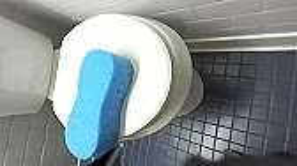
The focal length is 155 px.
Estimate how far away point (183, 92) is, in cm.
33.0
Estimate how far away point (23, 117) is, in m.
0.72
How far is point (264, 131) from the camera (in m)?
0.55
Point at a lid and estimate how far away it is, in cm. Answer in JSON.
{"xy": [145, 57], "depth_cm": 33.8}
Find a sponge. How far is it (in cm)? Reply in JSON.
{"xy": [99, 103], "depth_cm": 30.8}
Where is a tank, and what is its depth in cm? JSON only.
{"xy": [23, 66], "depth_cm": 54.2}
